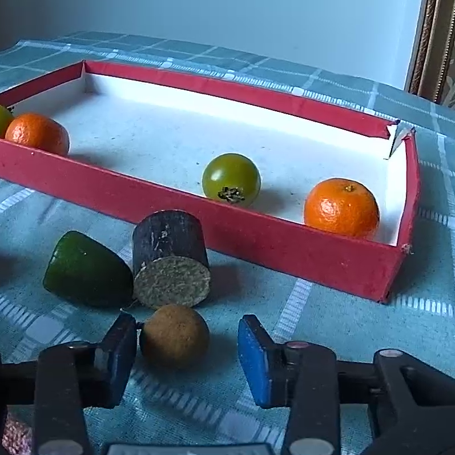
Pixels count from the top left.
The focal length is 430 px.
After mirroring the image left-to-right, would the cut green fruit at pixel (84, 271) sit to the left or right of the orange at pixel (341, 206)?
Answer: right
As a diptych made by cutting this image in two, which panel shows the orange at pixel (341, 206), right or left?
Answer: right
